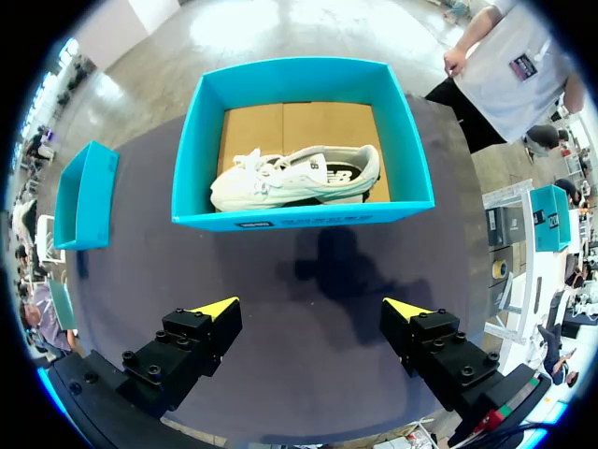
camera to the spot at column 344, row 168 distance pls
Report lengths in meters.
around 0.326 meters
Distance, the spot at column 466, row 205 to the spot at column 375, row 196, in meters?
around 0.269 meters
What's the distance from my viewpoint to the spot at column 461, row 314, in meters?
around 0.360 meters
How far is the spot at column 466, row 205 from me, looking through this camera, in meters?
around 0.386 meters
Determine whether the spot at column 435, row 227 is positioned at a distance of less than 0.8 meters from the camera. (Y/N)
Y
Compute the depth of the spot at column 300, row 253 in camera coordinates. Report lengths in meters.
around 0.364 meters
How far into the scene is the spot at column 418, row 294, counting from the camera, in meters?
around 0.363 meters
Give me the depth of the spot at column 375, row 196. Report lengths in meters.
around 0.374 meters
